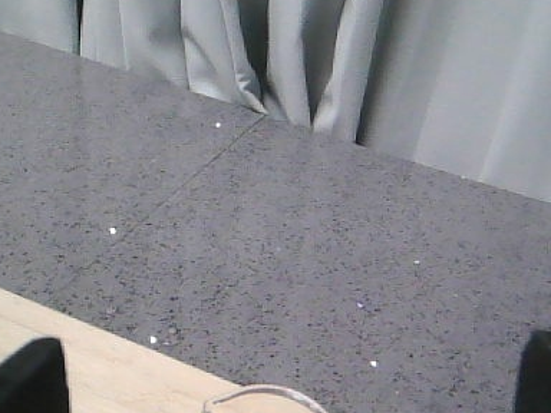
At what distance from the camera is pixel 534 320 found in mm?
435

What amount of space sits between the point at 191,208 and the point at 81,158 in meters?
0.098

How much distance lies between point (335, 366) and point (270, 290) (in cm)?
6.9

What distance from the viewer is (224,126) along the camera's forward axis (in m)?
0.603

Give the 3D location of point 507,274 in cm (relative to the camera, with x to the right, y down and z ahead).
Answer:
(15.8, 4.6, 47.5)

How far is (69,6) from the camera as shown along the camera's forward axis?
676 millimetres

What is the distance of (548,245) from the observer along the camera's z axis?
1.683 ft

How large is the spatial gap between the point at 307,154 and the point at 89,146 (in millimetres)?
173

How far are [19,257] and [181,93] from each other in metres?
0.272

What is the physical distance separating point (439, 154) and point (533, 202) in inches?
3.60

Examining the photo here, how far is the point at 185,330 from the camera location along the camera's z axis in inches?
15.17

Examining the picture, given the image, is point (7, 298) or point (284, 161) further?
point (284, 161)

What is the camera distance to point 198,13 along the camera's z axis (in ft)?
2.007

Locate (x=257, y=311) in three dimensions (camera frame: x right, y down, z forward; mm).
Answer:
(-10, 61, 406)

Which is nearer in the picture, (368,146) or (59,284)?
(59,284)

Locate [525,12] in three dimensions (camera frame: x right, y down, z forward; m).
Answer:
(0.190, -0.148, 0.526)

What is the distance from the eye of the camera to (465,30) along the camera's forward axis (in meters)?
0.564

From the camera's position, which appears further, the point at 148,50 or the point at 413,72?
the point at 148,50

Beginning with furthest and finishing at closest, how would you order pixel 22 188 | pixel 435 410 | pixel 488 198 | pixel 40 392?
pixel 488 198 > pixel 22 188 > pixel 435 410 > pixel 40 392

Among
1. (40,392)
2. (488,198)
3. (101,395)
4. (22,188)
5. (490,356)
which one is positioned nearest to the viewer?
(40,392)

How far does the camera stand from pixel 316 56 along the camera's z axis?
0.593m

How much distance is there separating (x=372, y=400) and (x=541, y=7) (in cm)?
32.2

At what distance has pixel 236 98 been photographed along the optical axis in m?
0.640
